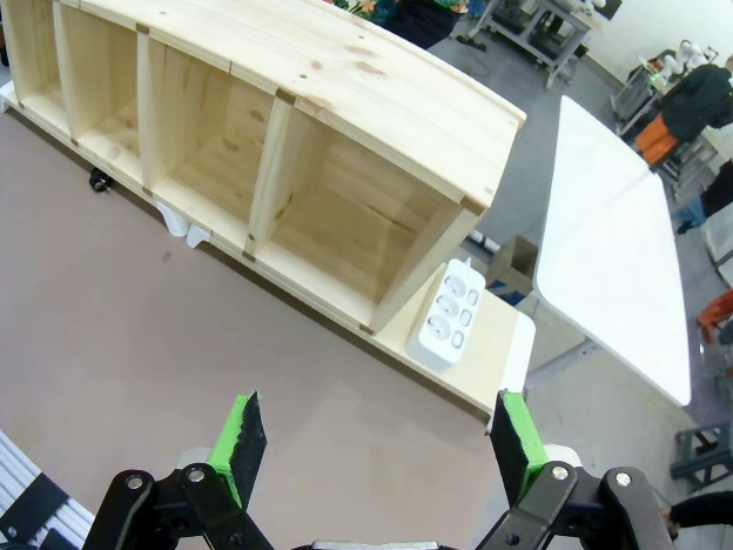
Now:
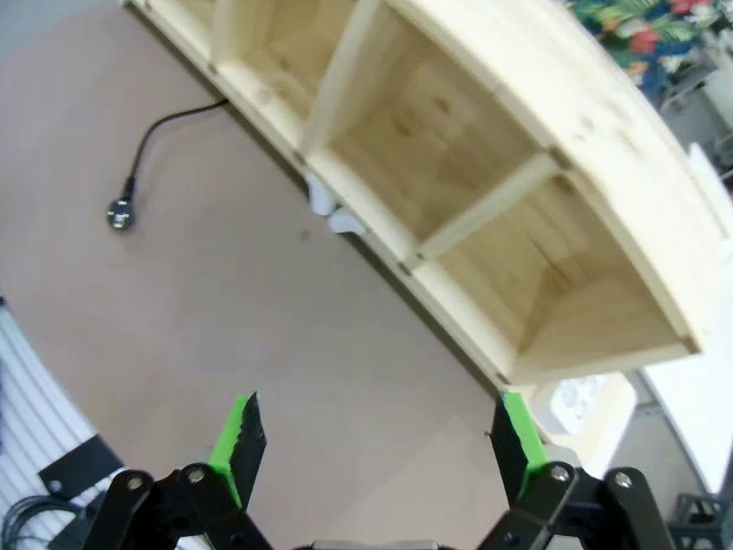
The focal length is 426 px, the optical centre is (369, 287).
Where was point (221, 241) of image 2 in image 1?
[100, 275]
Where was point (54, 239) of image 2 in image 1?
out of view
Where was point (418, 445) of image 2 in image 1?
[308, 414]
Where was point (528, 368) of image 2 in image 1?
[385, 313]
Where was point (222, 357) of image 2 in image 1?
[113, 368]
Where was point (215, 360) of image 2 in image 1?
[108, 371]
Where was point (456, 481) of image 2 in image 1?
[358, 442]
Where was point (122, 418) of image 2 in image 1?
[41, 436]
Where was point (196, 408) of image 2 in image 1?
[98, 415]
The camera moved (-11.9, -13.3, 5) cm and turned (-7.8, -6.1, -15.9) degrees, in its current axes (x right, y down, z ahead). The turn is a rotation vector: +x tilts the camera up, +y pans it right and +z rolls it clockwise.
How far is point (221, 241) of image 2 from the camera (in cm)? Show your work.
In image 1: (100, 275)
Lens distortion: too large to triangulate
Depth ≈ 50.7 cm
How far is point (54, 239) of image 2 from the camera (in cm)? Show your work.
In image 1: out of view, so can't triangulate
Depth ≈ 42.6 cm
